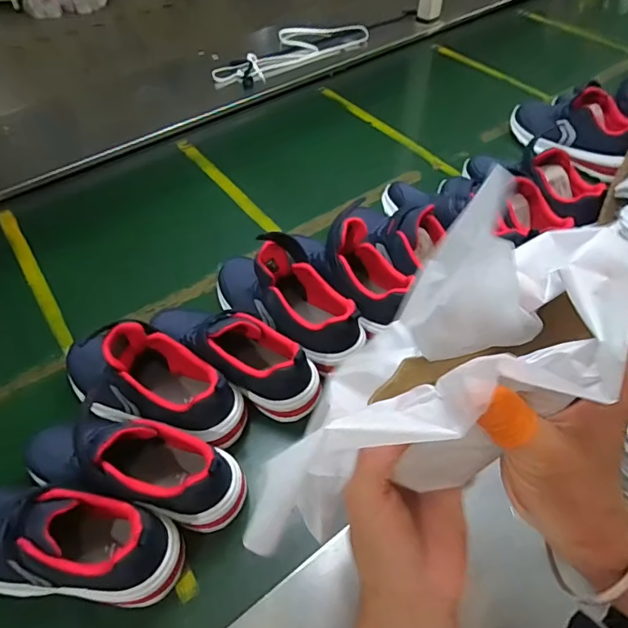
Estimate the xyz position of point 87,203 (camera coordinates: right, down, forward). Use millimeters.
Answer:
(-403, -197, 836)

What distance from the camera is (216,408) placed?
51.2 centimetres

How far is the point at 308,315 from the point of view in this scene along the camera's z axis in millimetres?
619

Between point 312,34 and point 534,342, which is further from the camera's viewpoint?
point 312,34

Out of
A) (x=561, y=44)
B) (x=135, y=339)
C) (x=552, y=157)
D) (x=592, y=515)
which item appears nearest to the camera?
(x=592, y=515)

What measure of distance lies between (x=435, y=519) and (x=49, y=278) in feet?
2.204

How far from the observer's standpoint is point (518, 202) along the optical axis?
67.3cm

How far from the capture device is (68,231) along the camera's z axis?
0.787m

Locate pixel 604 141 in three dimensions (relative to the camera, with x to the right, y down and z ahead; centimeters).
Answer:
(48.0, -28.6, 77.6)

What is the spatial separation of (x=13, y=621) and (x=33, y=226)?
0.576 metres

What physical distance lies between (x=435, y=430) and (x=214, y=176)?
72.1 centimetres

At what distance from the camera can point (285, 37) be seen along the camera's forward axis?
1.091m

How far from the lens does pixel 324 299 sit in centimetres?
58.6

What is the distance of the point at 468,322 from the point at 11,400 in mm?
570

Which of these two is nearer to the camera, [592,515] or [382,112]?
[592,515]

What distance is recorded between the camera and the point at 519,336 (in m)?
0.237

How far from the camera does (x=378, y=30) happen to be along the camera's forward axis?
3.879 ft

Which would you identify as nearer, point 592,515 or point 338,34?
point 592,515

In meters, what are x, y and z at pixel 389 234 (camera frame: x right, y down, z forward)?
(0.099, -0.105, 0.613)

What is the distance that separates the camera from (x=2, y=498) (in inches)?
19.50

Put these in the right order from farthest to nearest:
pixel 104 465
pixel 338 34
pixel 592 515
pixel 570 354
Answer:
pixel 338 34
pixel 104 465
pixel 592 515
pixel 570 354

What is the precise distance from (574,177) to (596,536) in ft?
2.088

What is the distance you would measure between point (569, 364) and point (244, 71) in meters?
0.999
